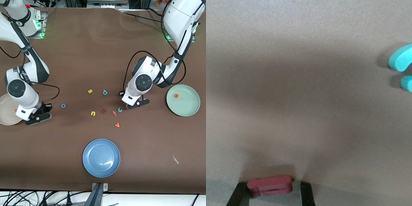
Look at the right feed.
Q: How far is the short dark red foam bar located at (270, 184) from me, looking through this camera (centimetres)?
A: 14.4cm.
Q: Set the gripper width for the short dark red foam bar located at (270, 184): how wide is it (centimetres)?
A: 1.1cm.
